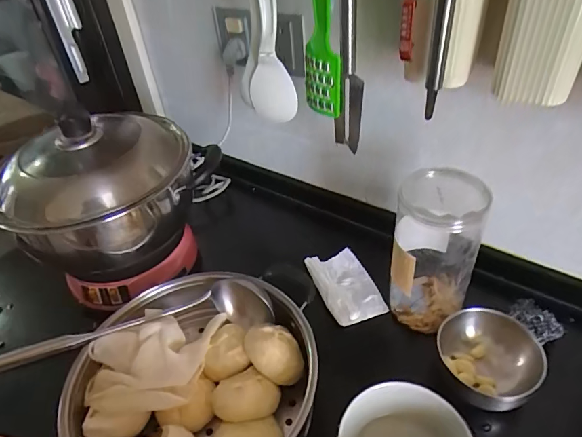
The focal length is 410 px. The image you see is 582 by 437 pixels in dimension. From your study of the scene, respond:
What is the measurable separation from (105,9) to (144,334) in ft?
2.387

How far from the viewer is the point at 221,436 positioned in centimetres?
43.2

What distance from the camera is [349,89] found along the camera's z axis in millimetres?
498

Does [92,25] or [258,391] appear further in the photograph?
[92,25]

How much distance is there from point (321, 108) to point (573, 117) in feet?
0.923

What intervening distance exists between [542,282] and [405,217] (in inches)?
8.81

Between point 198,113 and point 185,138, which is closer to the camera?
point 185,138

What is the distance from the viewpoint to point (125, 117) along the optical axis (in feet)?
2.003

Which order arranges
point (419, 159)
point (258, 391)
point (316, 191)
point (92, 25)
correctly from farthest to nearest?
point (92, 25)
point (316, 191)
point (419, 159)
point (258, 391)

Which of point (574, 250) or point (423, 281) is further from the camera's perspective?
point (423, 281)

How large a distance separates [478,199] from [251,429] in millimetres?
342

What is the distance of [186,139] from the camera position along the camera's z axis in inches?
24.96

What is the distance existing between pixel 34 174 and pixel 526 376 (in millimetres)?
645

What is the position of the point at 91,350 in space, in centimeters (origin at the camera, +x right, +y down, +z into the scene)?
(-23.9, 15.8, 49.0)

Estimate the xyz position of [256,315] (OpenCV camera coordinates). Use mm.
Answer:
(-46, 128, 542)

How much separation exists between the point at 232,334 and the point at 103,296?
0.219 m

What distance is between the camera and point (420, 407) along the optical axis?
414 mm

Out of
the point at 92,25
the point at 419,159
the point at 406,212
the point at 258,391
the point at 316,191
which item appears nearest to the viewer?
the point at 258,391

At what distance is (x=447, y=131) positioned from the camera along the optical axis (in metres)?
0.544

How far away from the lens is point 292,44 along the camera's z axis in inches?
25.24

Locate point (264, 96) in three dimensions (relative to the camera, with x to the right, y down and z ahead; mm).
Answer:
(-39, -182, 607)

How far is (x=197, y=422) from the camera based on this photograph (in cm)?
46.9

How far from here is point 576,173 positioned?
0.476 m
